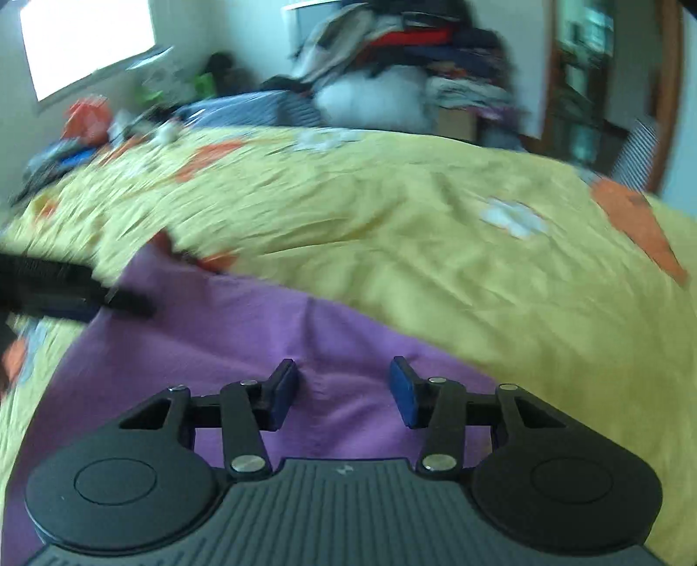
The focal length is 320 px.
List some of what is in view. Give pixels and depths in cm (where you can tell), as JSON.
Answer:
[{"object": "garment", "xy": [244, 330], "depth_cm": 17.8}, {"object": "window", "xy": [87, 39]}]

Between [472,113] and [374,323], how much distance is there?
1.758 metres

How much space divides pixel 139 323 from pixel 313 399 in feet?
0.421

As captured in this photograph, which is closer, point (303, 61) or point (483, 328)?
point (483, 328)

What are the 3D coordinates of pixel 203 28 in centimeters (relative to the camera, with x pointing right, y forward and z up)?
(-125.8, 197.7, 234.2)

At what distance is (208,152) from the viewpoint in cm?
47.8

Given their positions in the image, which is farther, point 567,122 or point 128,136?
point 567,122

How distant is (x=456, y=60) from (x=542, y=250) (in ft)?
5.284

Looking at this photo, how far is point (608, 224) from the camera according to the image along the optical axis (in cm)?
23.1

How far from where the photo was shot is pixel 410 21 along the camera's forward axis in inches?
45.17

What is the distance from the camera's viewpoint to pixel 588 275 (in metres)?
0.192

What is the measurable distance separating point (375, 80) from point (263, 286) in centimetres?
166.5

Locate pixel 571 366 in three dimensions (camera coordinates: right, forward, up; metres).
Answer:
(0.127, 0.147, -0.042)

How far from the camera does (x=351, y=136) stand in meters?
0.425

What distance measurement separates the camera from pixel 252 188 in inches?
13.70

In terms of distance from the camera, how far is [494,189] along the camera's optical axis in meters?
0.285

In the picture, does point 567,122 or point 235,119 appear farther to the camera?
point 567,122

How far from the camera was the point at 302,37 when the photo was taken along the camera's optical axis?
1858 mm
